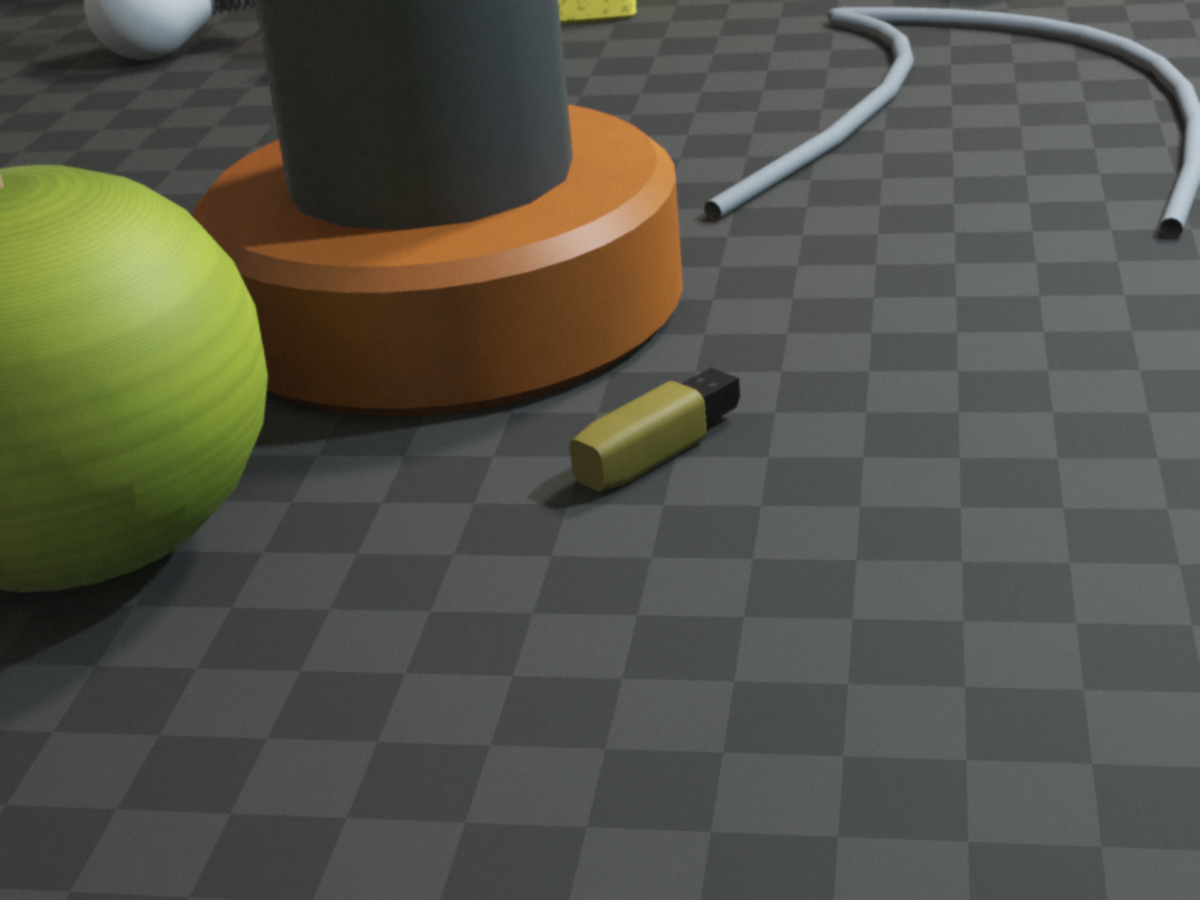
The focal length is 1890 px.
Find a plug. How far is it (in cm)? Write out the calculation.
Location: (651, 429)
Edge pixels: (640, 397), (672, 456)
Size in the image = √((672 - 640)² + (456 - 397)²) = 67 px
Actual size ≈ 1.3 cm
Depth = focal length × actual size / size in the image = 1890 × 1.3 / 67 = 36.7 cm
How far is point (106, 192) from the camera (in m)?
0.33
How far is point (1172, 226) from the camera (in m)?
0.46
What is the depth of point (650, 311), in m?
0.42
